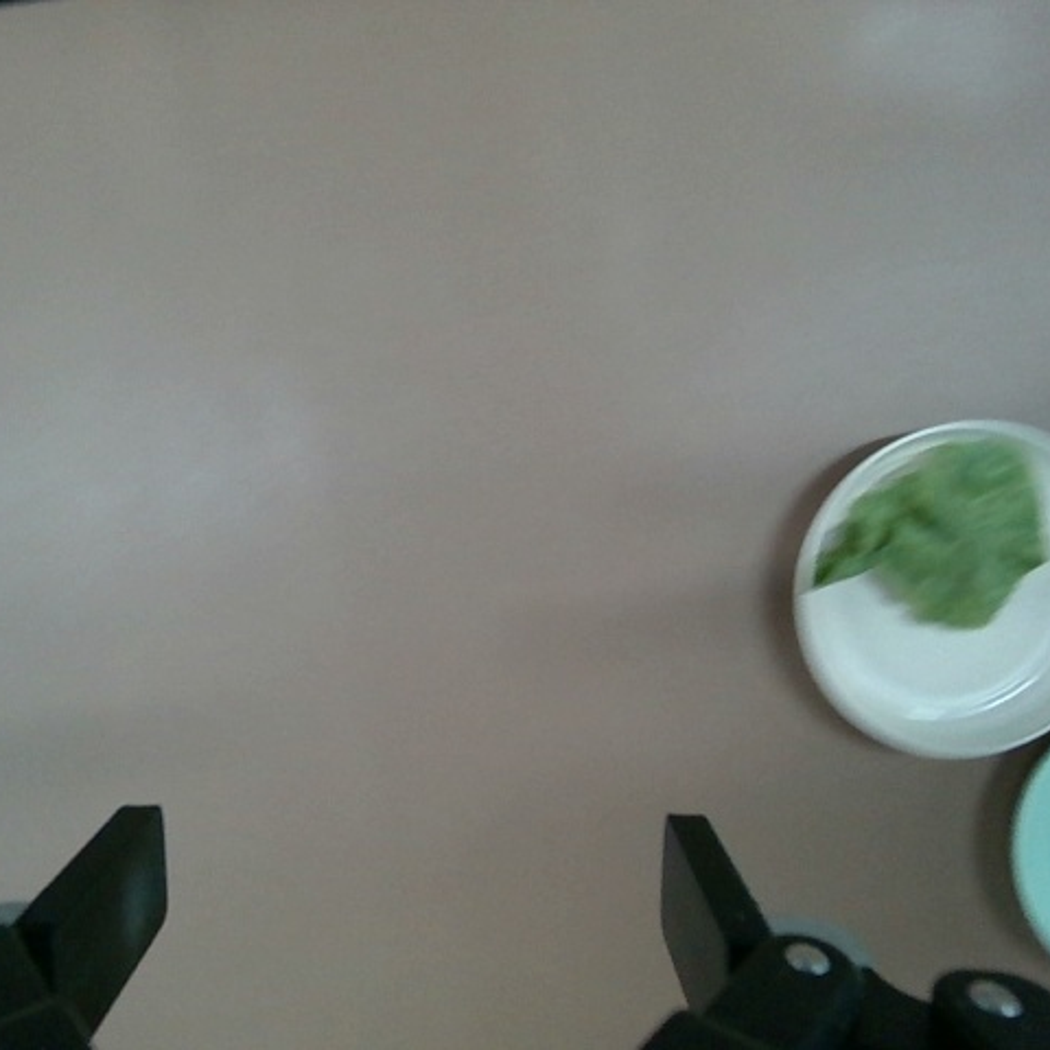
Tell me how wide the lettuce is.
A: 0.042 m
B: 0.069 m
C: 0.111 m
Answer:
C: 0.111 m
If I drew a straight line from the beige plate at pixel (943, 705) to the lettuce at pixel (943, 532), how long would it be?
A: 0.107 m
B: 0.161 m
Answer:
A: 0.107 m
